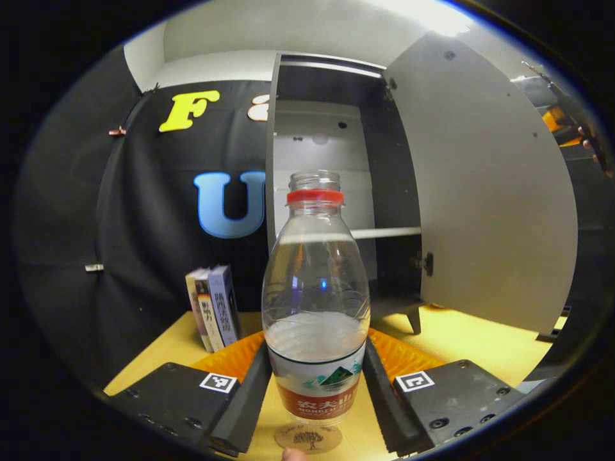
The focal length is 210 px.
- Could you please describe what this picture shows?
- A gripper holds a clear plastic bottle with a red and white label above a yellowish table, with an open cabinet, some books and a dark backdrop with colourful letters behind it.
- How far does the cabinet seen at (348, 186) sit from the spot at (389, 241)? (in cm)
- ~26.7 centimeters
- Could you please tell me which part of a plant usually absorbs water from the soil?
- The roots
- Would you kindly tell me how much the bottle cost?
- Sorry, the photo can't tell me that.
- For this image, determine the depth of the cabinet seen at (348, 186). (in cm)
- ~70.4 centimeters
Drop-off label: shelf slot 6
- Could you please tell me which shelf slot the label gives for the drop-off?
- Shelf slot 6
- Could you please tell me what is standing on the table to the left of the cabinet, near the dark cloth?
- A few books
